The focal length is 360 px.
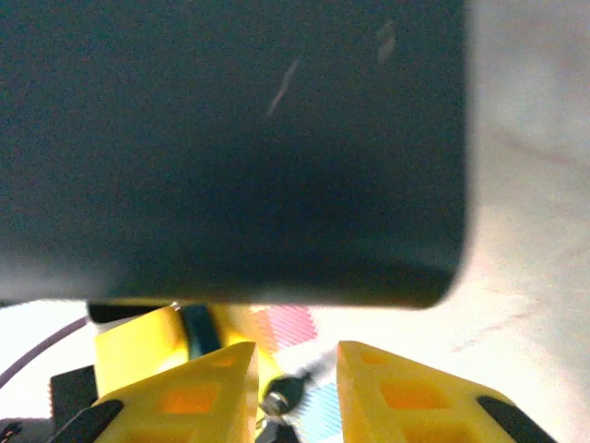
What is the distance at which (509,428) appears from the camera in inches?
2.18

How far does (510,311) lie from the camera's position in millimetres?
103

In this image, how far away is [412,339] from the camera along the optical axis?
0.187m

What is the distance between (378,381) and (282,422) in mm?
89

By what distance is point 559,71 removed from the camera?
0.222ft

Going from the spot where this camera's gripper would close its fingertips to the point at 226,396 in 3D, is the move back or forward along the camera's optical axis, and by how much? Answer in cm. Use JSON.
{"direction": "back", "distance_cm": 2.7}

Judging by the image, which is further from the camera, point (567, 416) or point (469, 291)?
point (469, 291)

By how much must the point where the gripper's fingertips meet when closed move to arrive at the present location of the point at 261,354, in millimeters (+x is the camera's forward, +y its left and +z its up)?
(28, 11, -9)

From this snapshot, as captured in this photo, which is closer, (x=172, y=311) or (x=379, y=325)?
(x=172, y=311)

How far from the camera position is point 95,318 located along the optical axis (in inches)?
6.84

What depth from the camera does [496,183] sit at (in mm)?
93

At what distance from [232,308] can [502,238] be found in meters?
0.083

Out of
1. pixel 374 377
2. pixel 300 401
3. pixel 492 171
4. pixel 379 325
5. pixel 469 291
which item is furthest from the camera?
pixel 379 325

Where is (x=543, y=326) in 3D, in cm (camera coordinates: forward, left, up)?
(9.2, -6.5, -2.7)

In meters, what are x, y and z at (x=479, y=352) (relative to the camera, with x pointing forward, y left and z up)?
(0.127, -0.067, -0.046)

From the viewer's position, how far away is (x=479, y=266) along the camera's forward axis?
4.37 inches

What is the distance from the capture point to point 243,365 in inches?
2.98

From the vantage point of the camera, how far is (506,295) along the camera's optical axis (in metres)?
0.103

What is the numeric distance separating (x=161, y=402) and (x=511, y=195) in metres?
0.091

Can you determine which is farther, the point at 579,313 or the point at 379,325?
the point at 379,325

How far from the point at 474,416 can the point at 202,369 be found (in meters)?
0.051

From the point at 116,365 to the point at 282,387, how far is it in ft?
0.188

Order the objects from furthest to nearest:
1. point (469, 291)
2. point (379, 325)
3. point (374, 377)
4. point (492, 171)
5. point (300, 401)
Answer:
point (379, 325) > point (300, 401) > point (469, 291) > point (492, 171) > point (374, 377)

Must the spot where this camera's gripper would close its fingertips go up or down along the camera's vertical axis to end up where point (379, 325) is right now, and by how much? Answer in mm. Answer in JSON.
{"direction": "down", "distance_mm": 33}

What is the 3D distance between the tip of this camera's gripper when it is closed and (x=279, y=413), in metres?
0.058

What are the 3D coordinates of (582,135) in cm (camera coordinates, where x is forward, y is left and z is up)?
(6.7, -5.5, 1.6)

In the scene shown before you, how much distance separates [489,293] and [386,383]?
59mm
